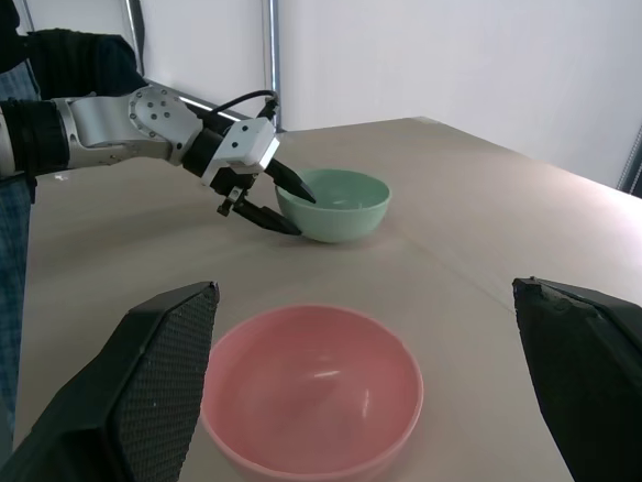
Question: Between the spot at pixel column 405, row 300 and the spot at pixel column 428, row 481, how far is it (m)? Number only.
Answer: 0.174

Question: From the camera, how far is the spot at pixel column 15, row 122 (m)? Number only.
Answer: 0.341

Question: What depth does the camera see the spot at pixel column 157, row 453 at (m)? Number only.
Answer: 0.067

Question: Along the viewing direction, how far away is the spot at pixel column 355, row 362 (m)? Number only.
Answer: 0.317

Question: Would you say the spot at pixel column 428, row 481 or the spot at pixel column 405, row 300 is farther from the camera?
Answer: spot at pixel column 405, row 300

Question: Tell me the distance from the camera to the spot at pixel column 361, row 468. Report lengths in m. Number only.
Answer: 0.221

